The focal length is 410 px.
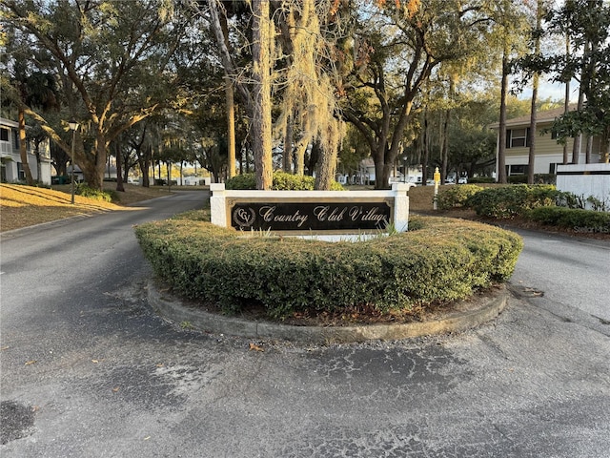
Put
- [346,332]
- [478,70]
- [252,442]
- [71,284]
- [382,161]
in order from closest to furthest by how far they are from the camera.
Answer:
1. [252,442]
2. [346,332]
3. [71,284]
4. [478,70]
5. [382,161]

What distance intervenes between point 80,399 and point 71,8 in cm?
1800

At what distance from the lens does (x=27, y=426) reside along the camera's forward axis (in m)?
2.63

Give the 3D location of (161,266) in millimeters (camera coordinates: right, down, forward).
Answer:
(-1696, 445, 4844)

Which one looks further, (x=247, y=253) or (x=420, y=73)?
(x=420, y=73)

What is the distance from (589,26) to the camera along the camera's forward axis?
1194 centimetres

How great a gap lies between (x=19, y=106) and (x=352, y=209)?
20.6 metres

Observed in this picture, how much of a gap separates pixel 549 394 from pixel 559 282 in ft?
12.1

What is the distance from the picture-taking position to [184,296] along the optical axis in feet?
15.3

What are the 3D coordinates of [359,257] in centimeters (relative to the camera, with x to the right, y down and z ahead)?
(53, 27, 397)

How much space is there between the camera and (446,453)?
2379 millimetres

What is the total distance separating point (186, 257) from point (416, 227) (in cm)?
405

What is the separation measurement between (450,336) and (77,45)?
63.6 ft

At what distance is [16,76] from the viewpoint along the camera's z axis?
74.9 feet

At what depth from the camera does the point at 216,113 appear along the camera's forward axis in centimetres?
2438

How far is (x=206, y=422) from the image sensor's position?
8.75ft

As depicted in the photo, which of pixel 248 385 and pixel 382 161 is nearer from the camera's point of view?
pixel 248 385

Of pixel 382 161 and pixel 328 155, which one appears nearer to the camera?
pixel 328 155

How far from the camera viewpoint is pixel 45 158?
1494 inches

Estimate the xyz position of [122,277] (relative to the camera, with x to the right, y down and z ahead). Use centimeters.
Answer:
(-289, 76, 650)

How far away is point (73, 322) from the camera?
14.8 ft

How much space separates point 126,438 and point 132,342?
1.57m

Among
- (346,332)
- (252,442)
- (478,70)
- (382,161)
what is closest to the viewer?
(252,442)
